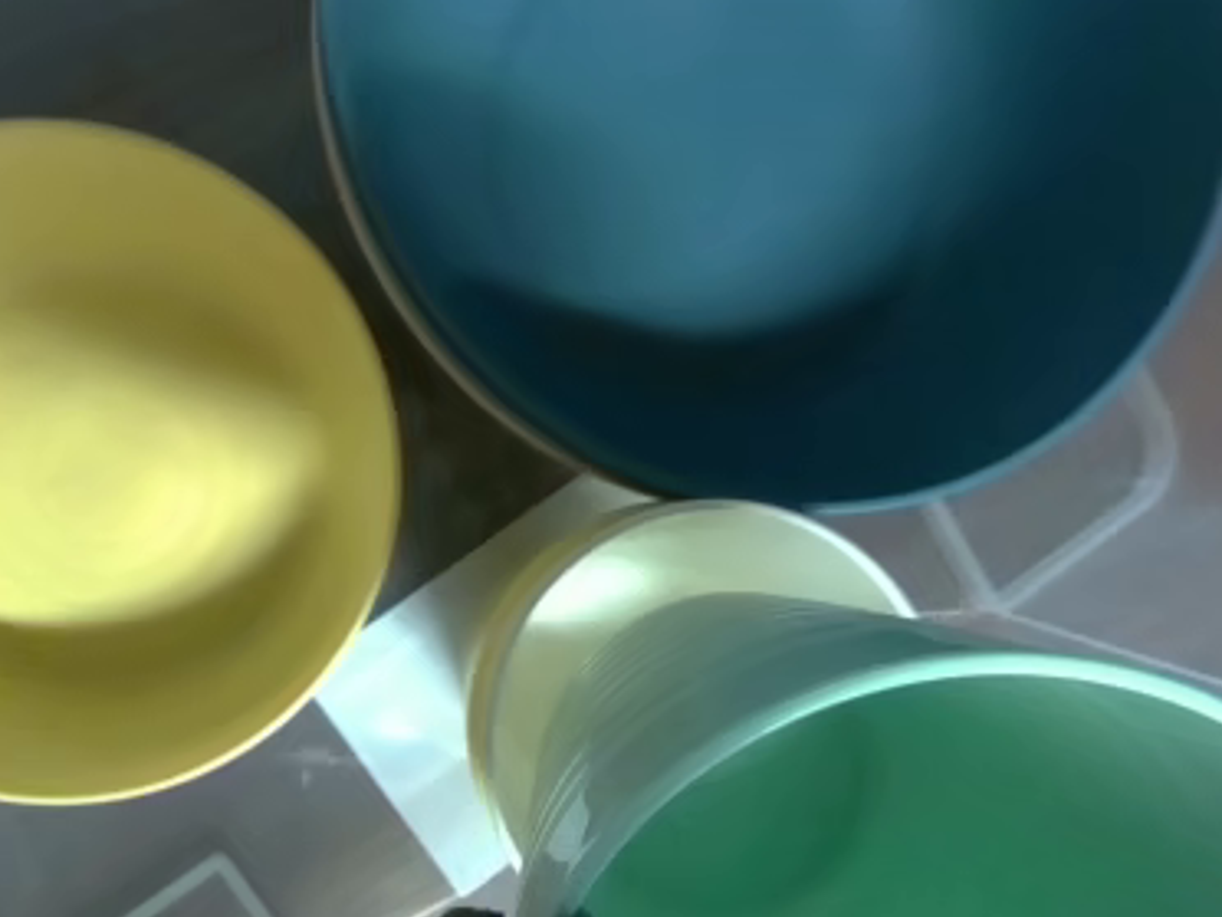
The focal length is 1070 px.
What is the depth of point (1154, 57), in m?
0.199
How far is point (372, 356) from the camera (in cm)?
19.2
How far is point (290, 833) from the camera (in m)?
0.268
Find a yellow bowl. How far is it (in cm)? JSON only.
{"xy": [44, 465], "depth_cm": 22.9}
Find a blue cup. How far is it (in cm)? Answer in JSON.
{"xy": [783, 225], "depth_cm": 24.5}
